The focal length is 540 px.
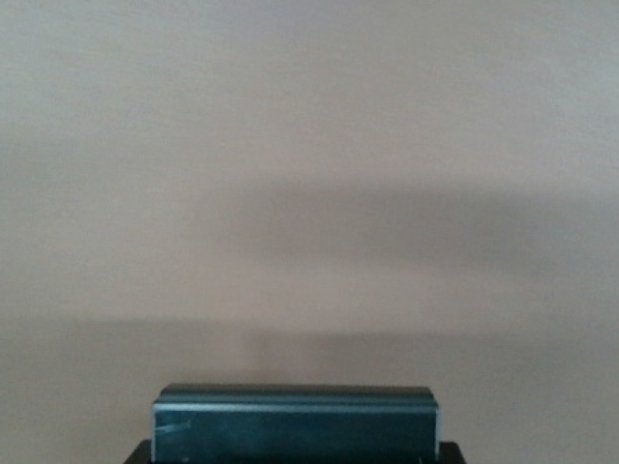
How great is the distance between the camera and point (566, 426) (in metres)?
0.244

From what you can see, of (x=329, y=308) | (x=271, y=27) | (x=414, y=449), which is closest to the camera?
(x=414, y=449)

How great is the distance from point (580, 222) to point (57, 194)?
212 millimetres

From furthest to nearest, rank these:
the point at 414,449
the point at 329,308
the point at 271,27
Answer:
the point at 329,308
the point at 271,27
the point at 414,449

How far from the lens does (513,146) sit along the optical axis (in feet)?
0.714

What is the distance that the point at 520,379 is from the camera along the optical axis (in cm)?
23.8

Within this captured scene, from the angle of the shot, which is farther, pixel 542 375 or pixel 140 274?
pixel 542 375

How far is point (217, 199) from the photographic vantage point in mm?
215

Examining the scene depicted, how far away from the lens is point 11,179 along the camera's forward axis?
20.9 cm

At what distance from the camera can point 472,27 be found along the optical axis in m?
0.208

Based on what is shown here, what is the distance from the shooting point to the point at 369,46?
20.7 cm

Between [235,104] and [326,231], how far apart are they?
6.0 centimetres

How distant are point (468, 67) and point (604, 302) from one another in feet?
0.396

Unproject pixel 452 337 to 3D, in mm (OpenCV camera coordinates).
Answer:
(63, 46, 232)

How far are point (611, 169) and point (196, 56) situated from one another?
173 mm

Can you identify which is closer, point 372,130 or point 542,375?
point 372,130

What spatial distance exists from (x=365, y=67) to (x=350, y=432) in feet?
0.446

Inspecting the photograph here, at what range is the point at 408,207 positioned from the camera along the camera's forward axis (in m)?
0.220

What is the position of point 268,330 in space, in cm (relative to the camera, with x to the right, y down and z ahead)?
(-1.7, 4.1, 22.6)

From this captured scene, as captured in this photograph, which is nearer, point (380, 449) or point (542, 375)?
point (380, 449)

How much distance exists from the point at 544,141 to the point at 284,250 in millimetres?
115

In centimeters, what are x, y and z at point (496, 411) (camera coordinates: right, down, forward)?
(8.6, 8.3, 24.0)

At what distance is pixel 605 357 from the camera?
239 millimetres
